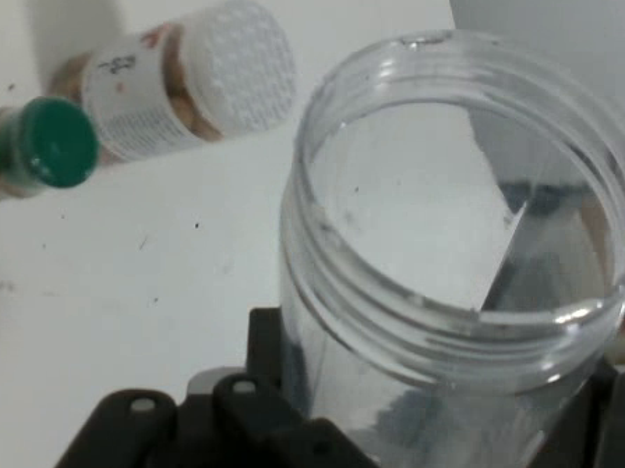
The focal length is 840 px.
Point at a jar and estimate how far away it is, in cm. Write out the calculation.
Location: (202, 78)
Edge pixels: (155, 27), (197, 145)
Span in the image = √((197 - 155)² + (145 - 27)²) = 125 px
Physical span ≈ 5.9 cm
Depth = focal length × physical span / span in the image = 840 × 5.9 / 125 = 39.6 cm
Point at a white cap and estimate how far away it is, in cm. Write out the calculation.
Location: (236, 57)
Edge pixels: (217, 5), (259, 129)
Span in the image = √((259 - 217)² + (129 - 5)²) = 131 px
Physical span ≈ 5.9 cm
Depth = focal length × physical span / span in the image = 840 × 5.9 / 131 = 37.8 cm
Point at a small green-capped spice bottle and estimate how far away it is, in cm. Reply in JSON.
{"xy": [10, 153], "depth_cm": 32.5}
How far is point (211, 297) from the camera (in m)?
0.531
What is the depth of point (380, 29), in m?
0.710
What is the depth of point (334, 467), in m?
0.110
